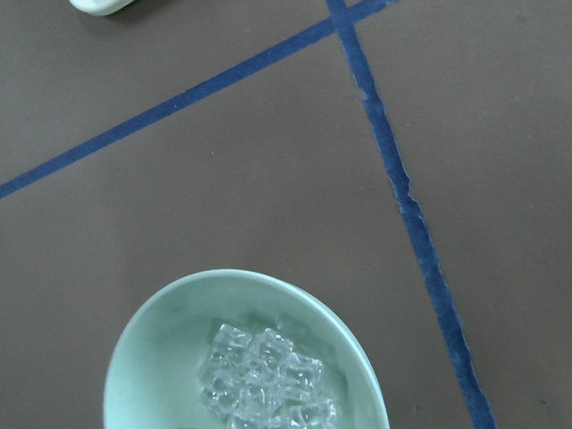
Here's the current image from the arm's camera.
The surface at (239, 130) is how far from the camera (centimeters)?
25 centimeters
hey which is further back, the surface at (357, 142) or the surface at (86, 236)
The surface at (86, 236)
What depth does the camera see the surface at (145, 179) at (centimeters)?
27 centimeters
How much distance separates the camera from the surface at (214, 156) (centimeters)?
25 centimeters
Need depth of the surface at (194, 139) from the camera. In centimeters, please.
26 centimeters
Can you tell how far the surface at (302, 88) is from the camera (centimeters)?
23 centimeters
